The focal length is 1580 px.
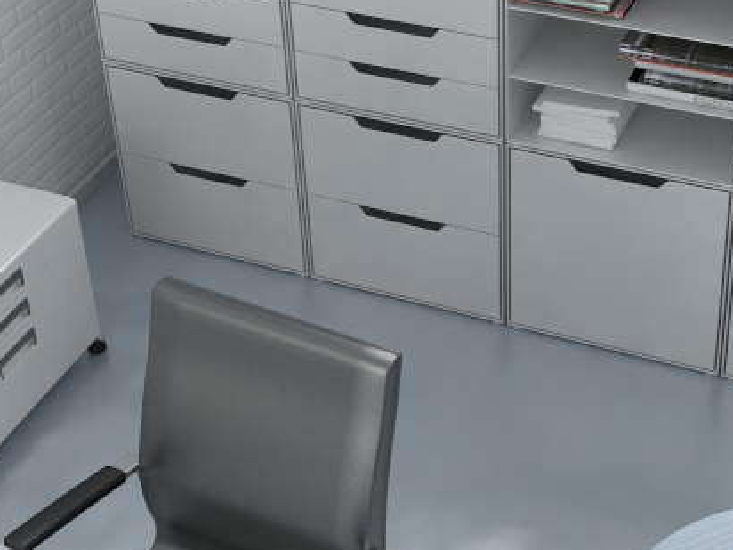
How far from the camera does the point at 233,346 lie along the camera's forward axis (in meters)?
2.79

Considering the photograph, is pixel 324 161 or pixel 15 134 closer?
pixel 324 161

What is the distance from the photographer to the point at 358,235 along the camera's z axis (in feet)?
13.8

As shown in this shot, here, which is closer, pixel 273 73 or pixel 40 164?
pixel 273 73

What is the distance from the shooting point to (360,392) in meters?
2.68

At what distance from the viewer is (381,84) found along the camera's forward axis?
153 inches

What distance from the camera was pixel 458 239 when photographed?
4.07 m

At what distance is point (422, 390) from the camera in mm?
3999

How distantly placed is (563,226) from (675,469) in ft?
2.12

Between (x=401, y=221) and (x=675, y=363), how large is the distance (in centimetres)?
94

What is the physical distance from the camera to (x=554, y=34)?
3.85 m

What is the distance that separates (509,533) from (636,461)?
0.37 m

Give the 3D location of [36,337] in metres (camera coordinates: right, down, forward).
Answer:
(-0.79, 0.15, 3.89)

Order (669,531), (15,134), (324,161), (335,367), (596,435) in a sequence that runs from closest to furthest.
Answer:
(335,367) < (669,531) < (596,435) < (324,161) < (15,134)

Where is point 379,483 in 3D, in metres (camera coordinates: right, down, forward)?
(0.02, 0.35, 2.74)

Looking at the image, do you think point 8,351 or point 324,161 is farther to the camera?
point 324,161

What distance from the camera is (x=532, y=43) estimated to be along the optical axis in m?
3.82

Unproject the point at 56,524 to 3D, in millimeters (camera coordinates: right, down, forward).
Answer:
(-529, 423, 2796)

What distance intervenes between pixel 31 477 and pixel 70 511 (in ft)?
3.47

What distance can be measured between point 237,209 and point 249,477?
5.26ft

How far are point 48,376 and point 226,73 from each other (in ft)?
2.88

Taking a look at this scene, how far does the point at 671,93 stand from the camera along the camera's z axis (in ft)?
11.7

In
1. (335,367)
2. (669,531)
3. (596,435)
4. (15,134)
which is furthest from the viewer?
(15,134)
